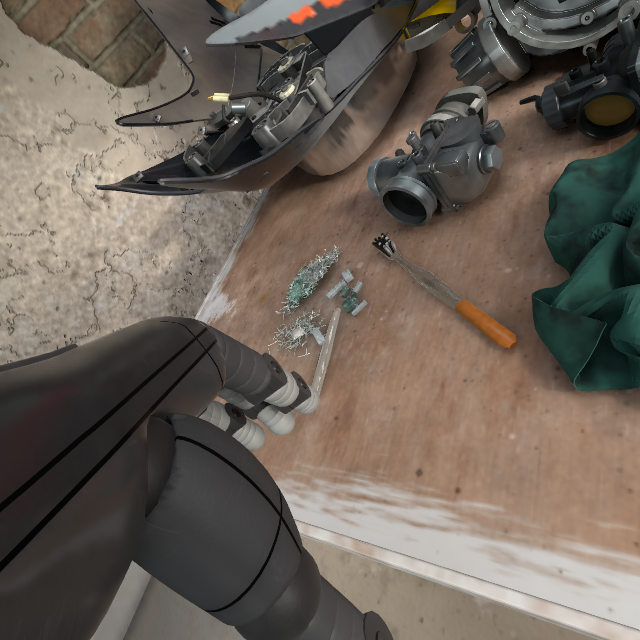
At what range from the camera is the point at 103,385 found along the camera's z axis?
6.9 cm

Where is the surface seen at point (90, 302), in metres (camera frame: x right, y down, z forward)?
(-0.532, -0.041, 1.019)

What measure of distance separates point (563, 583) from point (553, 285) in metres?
0.168

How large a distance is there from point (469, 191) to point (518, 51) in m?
0.179

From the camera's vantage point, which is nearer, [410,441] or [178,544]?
[178,544]

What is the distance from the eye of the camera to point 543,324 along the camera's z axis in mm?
252

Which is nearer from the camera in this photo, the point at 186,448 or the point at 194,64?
the point at 186,448

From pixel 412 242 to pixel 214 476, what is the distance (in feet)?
1.134

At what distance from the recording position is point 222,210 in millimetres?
1154

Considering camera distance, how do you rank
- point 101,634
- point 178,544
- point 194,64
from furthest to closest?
point 101,634
point 194,64
point 178,544

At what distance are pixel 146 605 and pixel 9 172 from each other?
1133 millimetres

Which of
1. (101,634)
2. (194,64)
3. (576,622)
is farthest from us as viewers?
(101,634)

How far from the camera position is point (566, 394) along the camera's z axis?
23.9 centimetres

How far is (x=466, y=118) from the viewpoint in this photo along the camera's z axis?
0.353 metres

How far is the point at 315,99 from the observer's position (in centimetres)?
41.7

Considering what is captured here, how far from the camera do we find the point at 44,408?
0.059 metres

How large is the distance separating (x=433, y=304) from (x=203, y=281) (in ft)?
3.061

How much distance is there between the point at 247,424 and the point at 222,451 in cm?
10.6

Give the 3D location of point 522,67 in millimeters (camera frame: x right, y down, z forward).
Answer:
(190, -236, 412)

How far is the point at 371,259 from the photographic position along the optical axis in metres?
0.413

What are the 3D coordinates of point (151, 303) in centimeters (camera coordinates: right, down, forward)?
(-42.6, -4.2, 111.2)

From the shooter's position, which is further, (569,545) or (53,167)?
(53,167)

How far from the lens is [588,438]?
0.221 m
